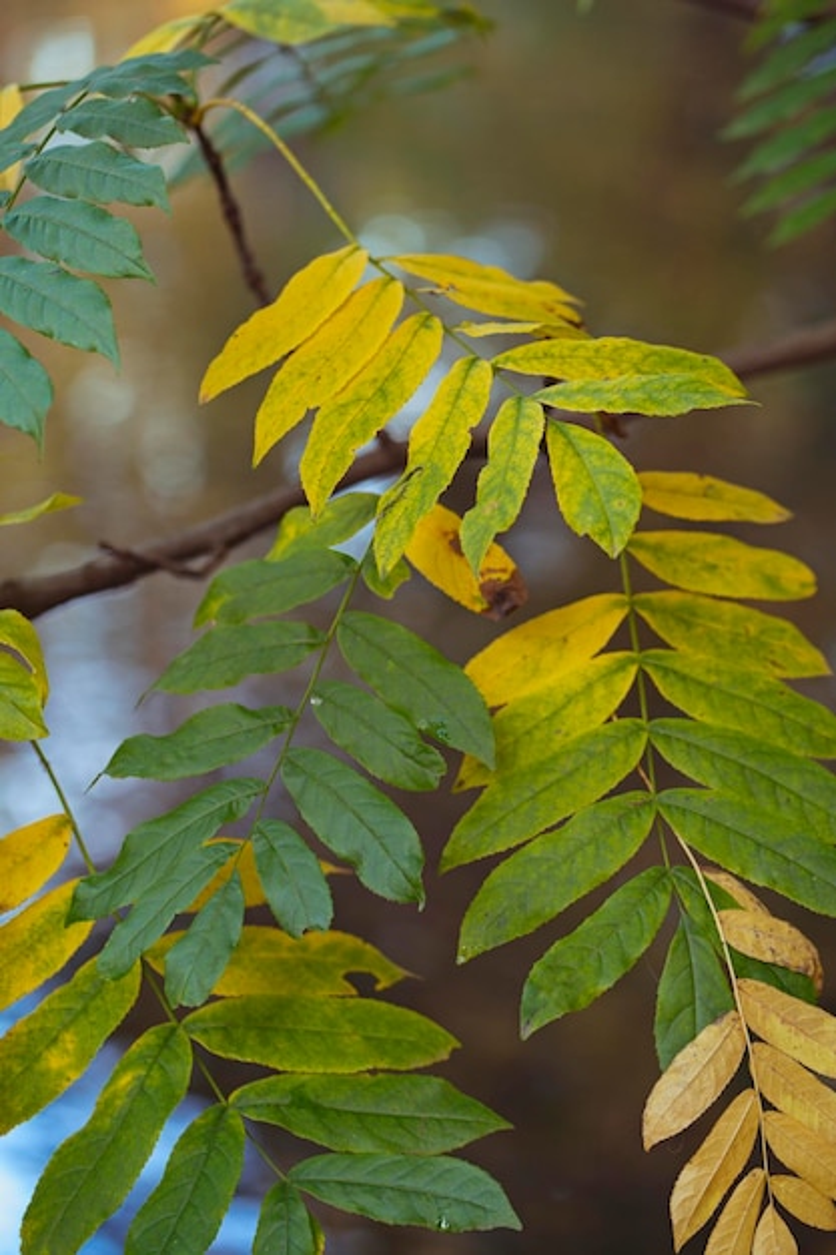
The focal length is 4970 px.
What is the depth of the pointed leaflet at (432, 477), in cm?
155.8
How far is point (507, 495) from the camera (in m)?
1.545
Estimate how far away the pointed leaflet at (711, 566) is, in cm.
165.4
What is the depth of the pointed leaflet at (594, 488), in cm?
154.7
